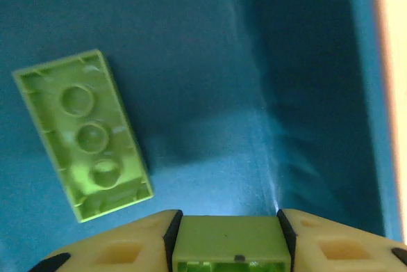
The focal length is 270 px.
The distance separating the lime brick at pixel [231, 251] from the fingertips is 2 centimeters.
